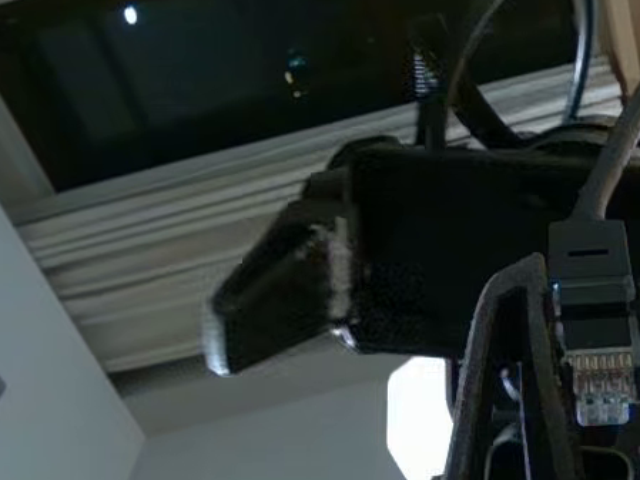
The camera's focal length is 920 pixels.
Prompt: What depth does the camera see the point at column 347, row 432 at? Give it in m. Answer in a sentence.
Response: In camera coordinates, the point at column 347, row 432 has a depth of 3.0 m.

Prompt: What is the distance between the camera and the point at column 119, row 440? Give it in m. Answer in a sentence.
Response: Relative to the camera, the point at column 119, row 440 sits at a depth of 3.2 m.

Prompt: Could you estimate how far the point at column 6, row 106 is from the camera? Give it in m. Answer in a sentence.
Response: The photo places the point at column 6, row 106 at a depth of 3.0 m.

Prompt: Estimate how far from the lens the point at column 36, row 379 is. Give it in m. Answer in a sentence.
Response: In this image, the depth of the point at column 36, row 379 is roughly 2.9 m.

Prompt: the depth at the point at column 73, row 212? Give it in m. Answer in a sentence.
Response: From the viewpoint of this photo, the point at column 73, row 212 is 3.0 m away.

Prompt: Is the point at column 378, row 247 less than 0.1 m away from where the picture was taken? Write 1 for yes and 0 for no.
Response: 0

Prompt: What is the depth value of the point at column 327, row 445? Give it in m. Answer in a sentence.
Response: The point at column 327, row 445 lies at roughly 3.0 m from the camera.

